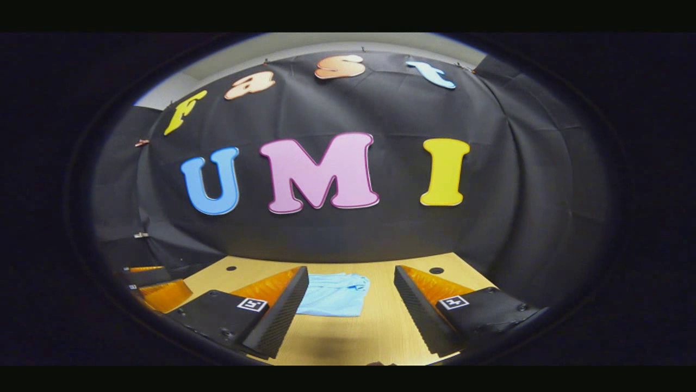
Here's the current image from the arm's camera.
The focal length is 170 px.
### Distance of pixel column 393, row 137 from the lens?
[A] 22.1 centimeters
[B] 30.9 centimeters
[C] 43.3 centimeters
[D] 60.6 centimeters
[C] 43.3 centimeters

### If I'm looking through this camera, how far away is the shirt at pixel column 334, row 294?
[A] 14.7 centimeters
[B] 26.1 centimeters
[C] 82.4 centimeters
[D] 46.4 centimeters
[D] 46.4 centimeters

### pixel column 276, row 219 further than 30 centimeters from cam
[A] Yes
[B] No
[A] Yes

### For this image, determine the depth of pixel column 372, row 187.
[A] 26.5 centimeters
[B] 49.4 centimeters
[B] 49.4 centimeters

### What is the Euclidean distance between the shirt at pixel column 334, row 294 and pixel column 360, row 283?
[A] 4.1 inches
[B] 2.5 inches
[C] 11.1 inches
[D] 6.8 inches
[A] 4.1 inches

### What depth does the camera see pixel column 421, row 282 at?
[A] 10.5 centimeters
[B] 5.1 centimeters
[A] 10.5 centimeters

